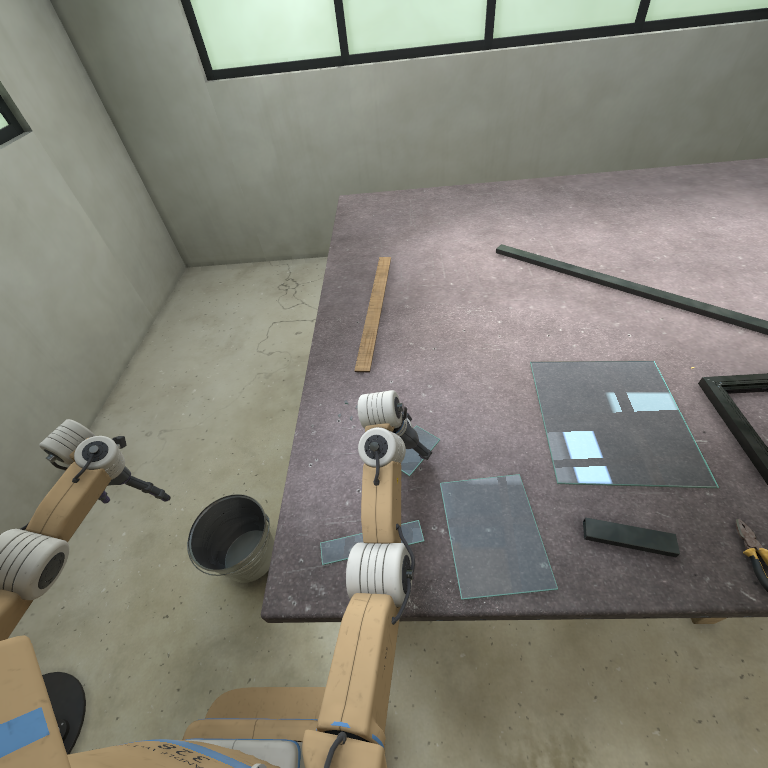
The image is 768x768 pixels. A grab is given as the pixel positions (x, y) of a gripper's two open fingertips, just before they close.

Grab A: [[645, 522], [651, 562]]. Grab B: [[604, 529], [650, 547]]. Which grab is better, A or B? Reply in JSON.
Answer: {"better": "A", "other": "too_narrow"}

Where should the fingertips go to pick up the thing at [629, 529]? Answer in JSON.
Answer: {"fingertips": [[626, 523], [630, 553]]}

